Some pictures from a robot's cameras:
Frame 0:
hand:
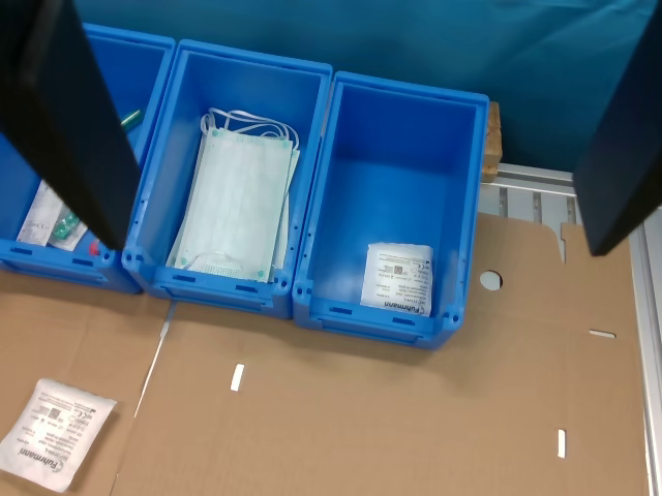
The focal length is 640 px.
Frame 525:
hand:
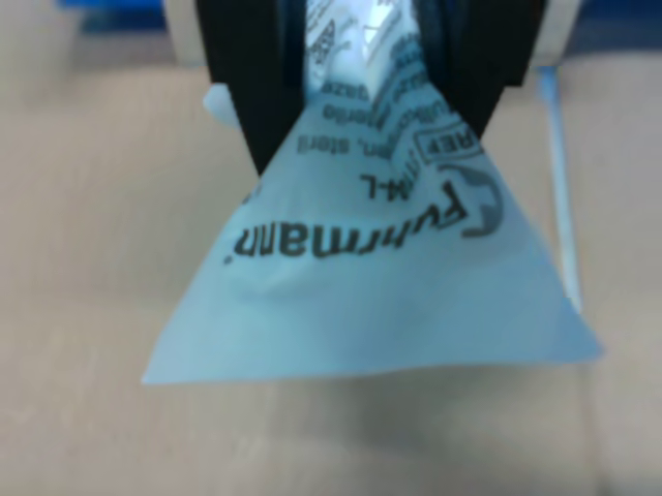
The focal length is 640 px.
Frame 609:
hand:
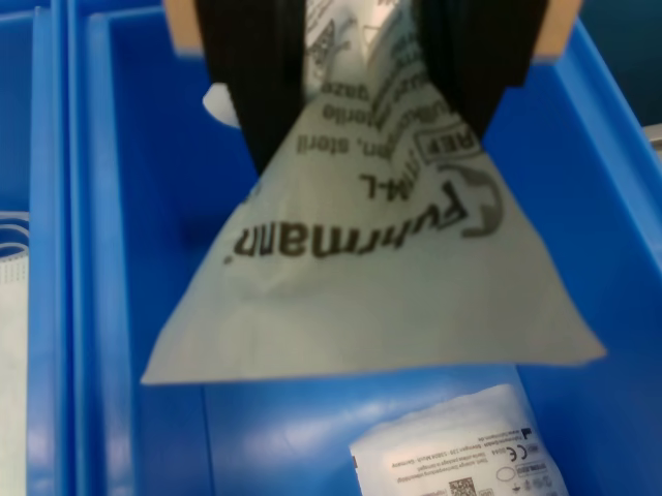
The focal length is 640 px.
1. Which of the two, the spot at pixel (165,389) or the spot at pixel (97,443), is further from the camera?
The spot at pixel (165,389) lies farther out.
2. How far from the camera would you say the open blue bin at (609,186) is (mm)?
Somewhere near 170 millimeters.
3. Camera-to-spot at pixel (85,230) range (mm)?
About 163 millimeters.
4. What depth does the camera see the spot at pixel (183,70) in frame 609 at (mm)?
Somewhere near 225 millimeters.
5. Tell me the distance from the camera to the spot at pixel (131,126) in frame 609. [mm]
That's 209 millimeters.
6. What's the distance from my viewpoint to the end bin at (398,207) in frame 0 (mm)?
Somewhere near 706 millimeters.
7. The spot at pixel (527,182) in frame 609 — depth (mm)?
Roughly 219 millimeters.
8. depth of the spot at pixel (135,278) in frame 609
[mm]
Approximately 166 millimeters.
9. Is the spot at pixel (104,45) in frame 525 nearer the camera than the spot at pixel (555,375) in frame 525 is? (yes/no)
no
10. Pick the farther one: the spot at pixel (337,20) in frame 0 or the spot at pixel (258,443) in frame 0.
The spot at pixel (337,20) in frame 0 is the more distant one.
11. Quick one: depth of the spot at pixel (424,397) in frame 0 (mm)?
620 millimeters, roughly.
